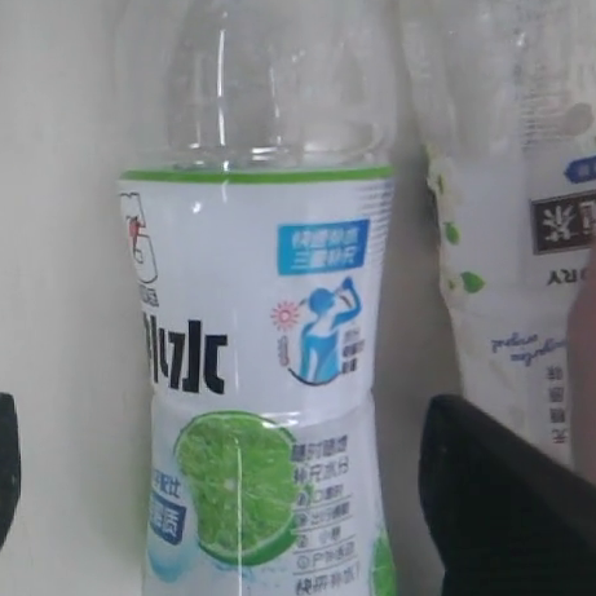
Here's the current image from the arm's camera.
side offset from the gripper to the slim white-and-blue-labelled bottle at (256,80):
Right 0.7cm.
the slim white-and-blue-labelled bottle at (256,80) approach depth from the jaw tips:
4.2cm.
